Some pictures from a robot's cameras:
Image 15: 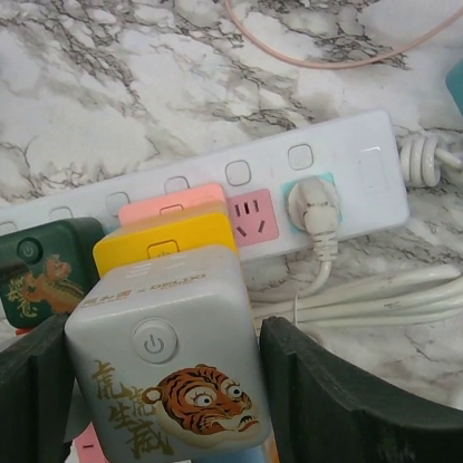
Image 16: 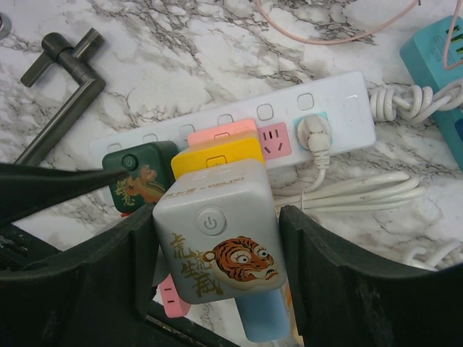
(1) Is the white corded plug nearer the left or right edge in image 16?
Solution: right
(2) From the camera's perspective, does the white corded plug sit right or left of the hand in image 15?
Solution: right
